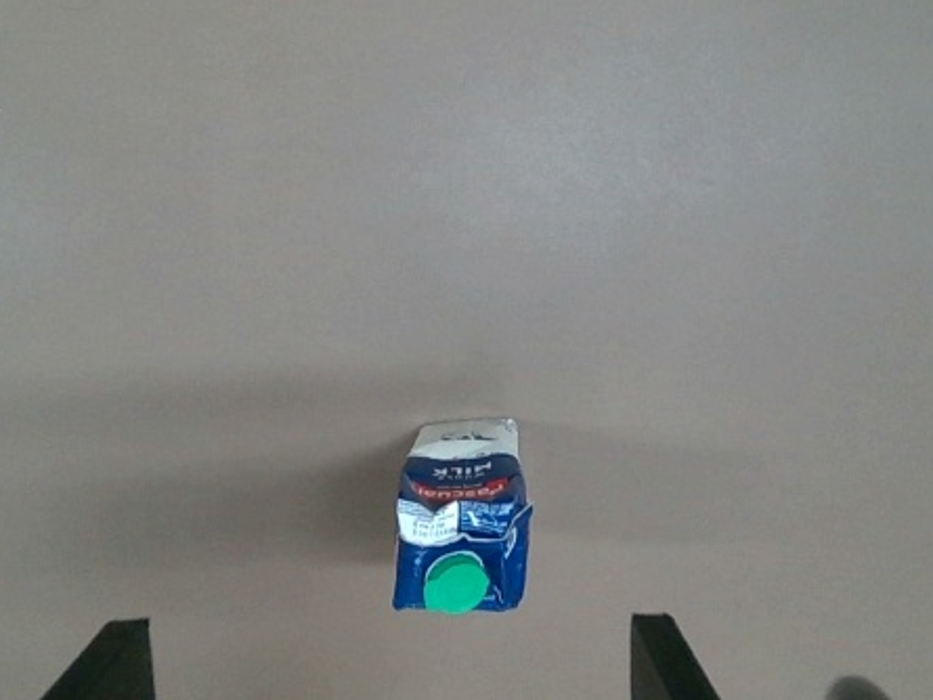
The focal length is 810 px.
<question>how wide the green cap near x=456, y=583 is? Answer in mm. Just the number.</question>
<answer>34</answer>
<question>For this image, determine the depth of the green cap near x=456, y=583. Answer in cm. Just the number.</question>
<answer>42.0</answer>
